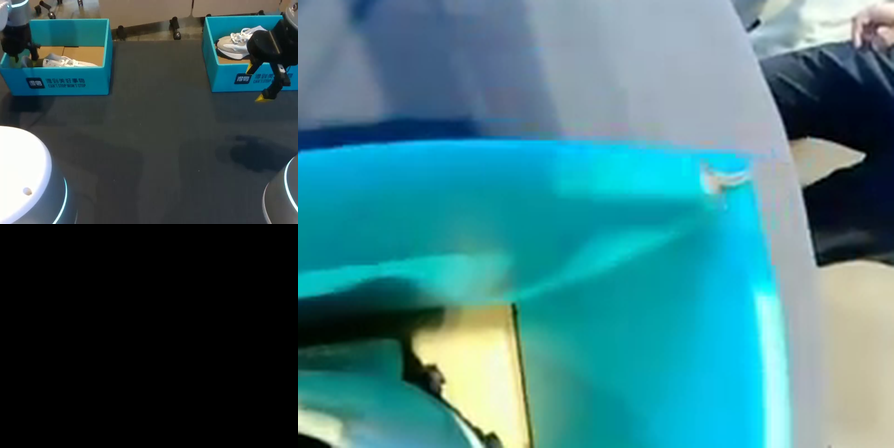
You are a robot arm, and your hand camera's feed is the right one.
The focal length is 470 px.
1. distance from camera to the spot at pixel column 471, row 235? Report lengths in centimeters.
9.0 centimeters
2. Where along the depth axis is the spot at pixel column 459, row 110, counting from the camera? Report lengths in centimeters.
22.1 centimeters
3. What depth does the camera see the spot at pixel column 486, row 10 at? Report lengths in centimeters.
24.7 centimeters
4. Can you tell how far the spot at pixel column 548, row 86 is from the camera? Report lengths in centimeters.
24.9 centimeters
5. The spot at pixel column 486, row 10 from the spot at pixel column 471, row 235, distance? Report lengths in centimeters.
20.3 centimeters
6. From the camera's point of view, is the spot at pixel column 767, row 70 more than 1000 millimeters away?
no
